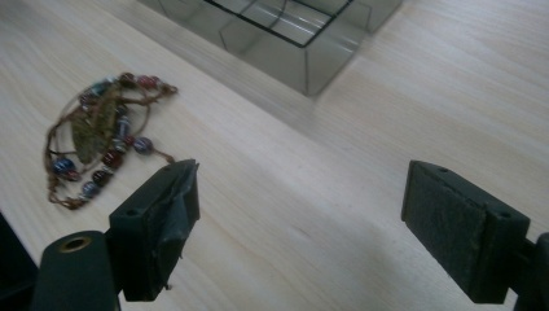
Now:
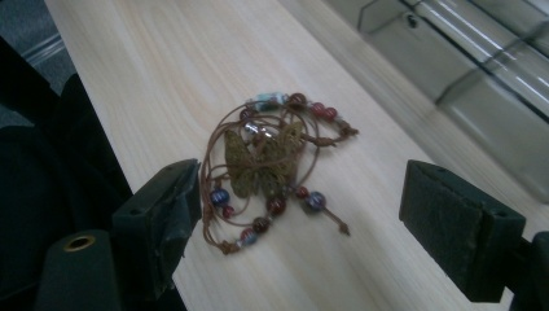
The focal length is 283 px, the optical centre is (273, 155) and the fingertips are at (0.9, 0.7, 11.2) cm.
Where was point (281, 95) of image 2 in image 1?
[112, 76]
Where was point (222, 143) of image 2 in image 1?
[69, 127]
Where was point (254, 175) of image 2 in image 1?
[90, 140]
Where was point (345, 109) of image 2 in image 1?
[168, 76]
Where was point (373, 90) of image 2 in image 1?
[190, 58]
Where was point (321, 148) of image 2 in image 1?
[150, 107]
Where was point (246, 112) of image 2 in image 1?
[85, 97]
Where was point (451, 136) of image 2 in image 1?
[250, 74]
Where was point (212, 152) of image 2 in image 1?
[61, 136]
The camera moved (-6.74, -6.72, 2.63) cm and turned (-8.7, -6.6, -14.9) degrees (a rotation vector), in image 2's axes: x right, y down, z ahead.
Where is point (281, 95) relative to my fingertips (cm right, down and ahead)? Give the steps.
Same point in image 1: (112, 76)
Lens distortion: small
Without the rotation = (112, 76) rotated by (8.7, 6.6, 14.9) degrees = (174, -3)
Parallax in x = 174 - 281 = -107 px
Pixels from centre = 174 - 273 = -99 px
Depth = (focal length × move right - pixels from centre × move ahead) / parallax = (283 × (-6.74) - (-99) × 2.63) / (-107) = (-1907.42 - (-260.37)) / (-107) = -1647.05 / (-107) = 15.4 cm
Right of the camera = (x - centre x) × depth / focal length = (281 - 273) × 15.4 / 283 = 0.4 cm
Down from the camera = (y - centre y) × depth / focal length = (95 - 155) × 15.4 / 283 = -3.3 cm
Offset = (right, down, depth) - fingertips = (0.4, -3.3, 15.4) - (0.9, 0.7, 11.2) = (-0.5, -4.0, 4.2) cm
Would the fingertips close on that exact spot? no
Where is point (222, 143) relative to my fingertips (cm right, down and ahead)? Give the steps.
Same point in image 1: (69, 127)
Lens distortion: small
Without the rotation = (69, 127) rotated by (8.7, 6.6, 14.9) degrees = (127, 40)
Parallax in y = 40 - 143 = -103 px
Pixels from centre = 40 - 155 = -115 px
Depth = (focal length × move down - pixels from centre × move ahead) / parallax = (283 × (-6.72) - (-115) × 2.63) / (-103) = (-1901.76 - (-302.45)) / (-103) = -1599.31 / (-103) = 15.5 cm
Right of the camera = (x - centre x) × depth / focal length = (222 - 273) × 15.5 / 283 = -2.8 cm
Down from the camera = (y - centre y) × depth / focal length = (143 - 155) × 15.5 / 283 = -0.7 cm
Offset = (right, down, depth) - fingertips = (-2.8, -0.7, 15.5) - (0.9, 0.7, 11.2) = (-3.7, -1.4, 4.3) cm
Would the fingertips close on that exact spot? no
